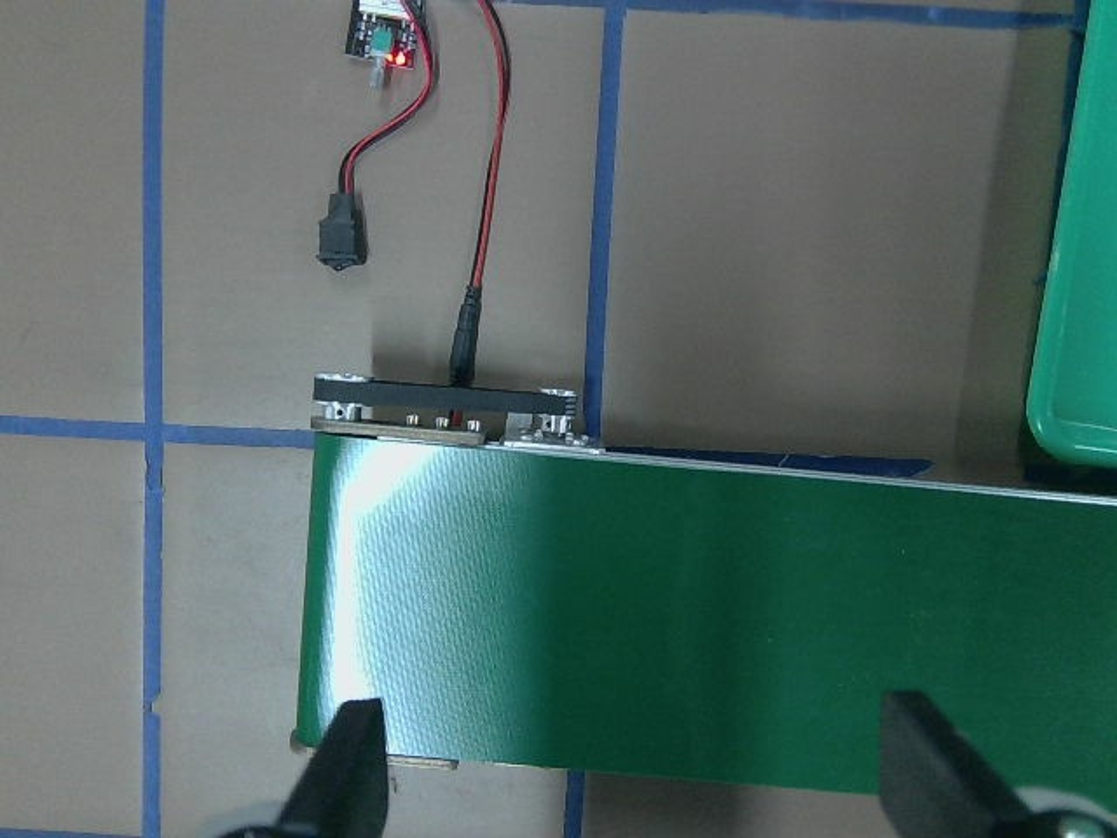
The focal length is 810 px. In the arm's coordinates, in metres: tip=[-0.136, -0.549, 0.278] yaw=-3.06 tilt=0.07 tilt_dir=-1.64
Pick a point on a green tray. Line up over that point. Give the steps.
Green tray: at (1072, 400)
Where the gripper would land: (590, 526)
Offset right in the image ~ 0.262 m
Offset up in the image ~ 0.051 m
Image right, in the arm's axes = (cos(yaw), sin(yaw)) = (cos(-3.06), sin(-3.06)) = (-0.997, -0.082)
Image up, in the arm's axes = (-sin(yaw), cos(yaw)) = (0.082, -0.997)
Move = offset right * image right + offset up * image up = 0.262 * (-0.997, -0.082) + 0.051 * (0.082, -0.997) = (-0.257, -0.072) m
New position = tip + move = (-0.136, -0.549) + (-0.257, -0.072) = (-0.393, -0.621) m
Length of the move = sqrt((-0.257)**2 + (-0.072)**2) = 0.267 m
Lined up already (within 0.02 m)? 0.267 >= 0.02, so no
